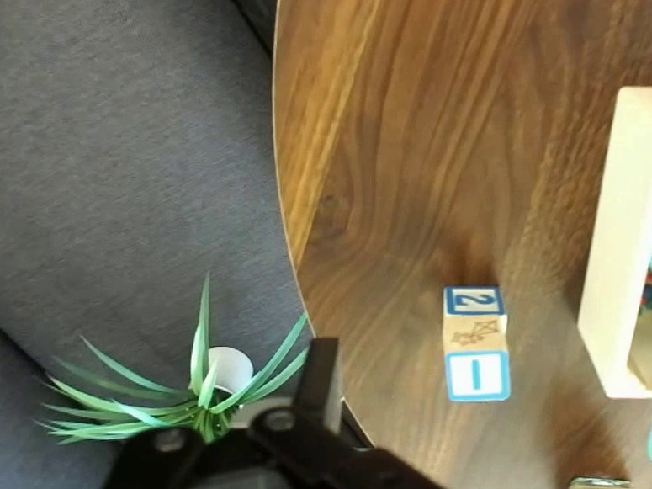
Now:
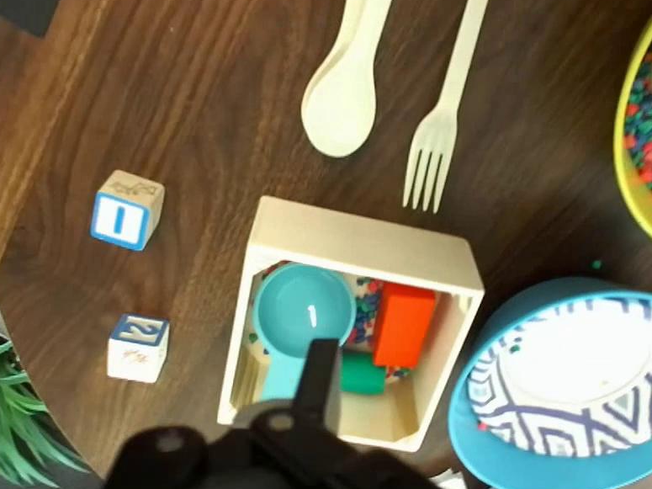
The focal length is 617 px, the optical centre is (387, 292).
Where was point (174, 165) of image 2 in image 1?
[506, 72]
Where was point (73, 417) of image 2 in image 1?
[389, 432]
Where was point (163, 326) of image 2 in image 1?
[496, 293]
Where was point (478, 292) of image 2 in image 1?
out of view
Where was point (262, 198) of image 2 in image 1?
[621, 90]
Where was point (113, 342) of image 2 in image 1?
[446, 320]
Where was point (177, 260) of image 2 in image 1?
[508, 204]
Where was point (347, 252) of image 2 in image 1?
out of view
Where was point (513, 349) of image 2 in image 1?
out of view
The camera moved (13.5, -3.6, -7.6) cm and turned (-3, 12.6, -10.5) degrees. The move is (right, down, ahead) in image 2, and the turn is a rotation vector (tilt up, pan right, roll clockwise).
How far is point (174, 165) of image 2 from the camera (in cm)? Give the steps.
Same point in image 1: (506, 72)
Lens distortion: small
With the camera's turn undone = (506, 72) rotated by (3, -12.6, 10.5) degrees = (411, 54)
Shift in x = 411 − 174 = 237 px
Pixels from centre = 411 − 387 = 24 px
Depth = (focal length × move right − pixels from centre × move ahead) ÷ shift = (617 × 13.5 − 24 × (-7.6)) ÷ 237 = (8329.5 − (-182.4)) ÷ 237 = 8511.9 ÷ 237 = 35.9 cm
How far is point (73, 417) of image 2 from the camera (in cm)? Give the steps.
Same point in image 1: (389, 432)
Lens distortion: small
With the camera's turn undone = (389, 432) rotated by (3, -12.6, 10.5) degrees = (229, 387)
Shift in x = 229 − 73 = 156 px
Pixels from centre = 229 − 387 = -158 px
Depth = (focal length × move right − pixels from centre × move ahead) ÷ shift = (617 × 13.5 − (-158) × (-7.6)) ÷ 156 = (8329.5 − 1200.8) ÷ 156 = 7128.7 ÷ 156 = 45.7 cm
